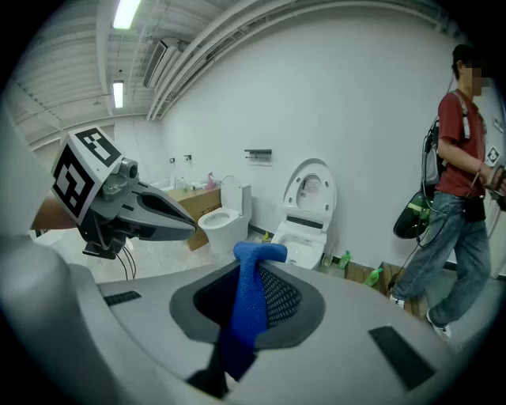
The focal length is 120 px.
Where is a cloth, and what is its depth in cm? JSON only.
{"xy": [251, 293], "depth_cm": 8.7}
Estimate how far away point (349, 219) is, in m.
0.90
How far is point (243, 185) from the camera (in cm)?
125.8
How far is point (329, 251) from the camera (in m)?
1.08
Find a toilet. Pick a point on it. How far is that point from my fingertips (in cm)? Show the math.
Where the fingertips would meet: pixel (244, 257), depth ≈ 10.7 cm
Toilet: pixel (307, 213), depth ≈ 93.1 cm
Ahead = object depth − fingertip depth = 93.1 − 10.7 = 82.4 cm
Right of the fingertips ≈ 45.9 cm
Down from the fingertips ≈ 5.0 cm
Distance = √(ahead² + right² + down²) = √(82.4² + 45.9² + 5.0²) = 94.5 cm
